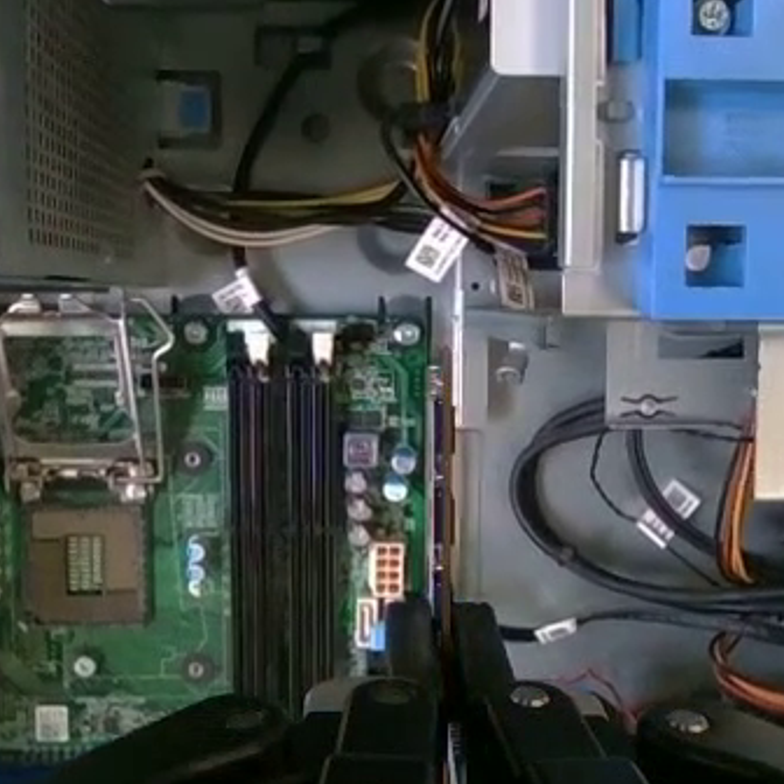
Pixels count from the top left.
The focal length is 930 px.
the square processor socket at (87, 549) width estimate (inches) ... 1.6
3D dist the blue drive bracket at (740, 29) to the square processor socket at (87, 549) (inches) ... 10.2
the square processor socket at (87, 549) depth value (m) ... 0.320
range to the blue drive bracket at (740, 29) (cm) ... 16.4
